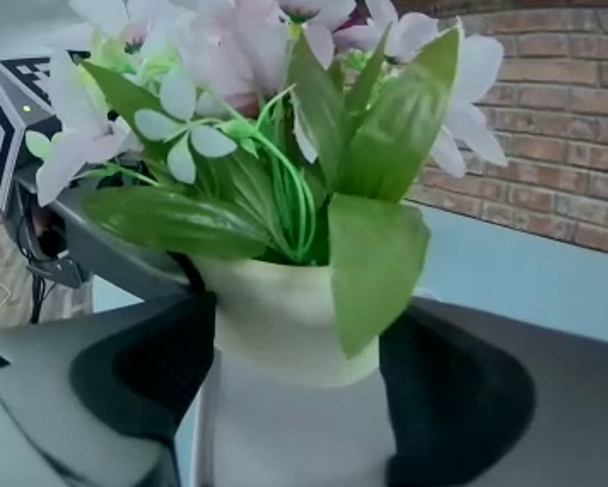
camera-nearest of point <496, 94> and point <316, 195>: Point <316, 195>
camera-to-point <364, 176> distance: 3.0 inches
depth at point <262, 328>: 3.6 inches
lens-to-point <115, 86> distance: 2.4 inches
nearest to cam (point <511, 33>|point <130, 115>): Point <130, 115>
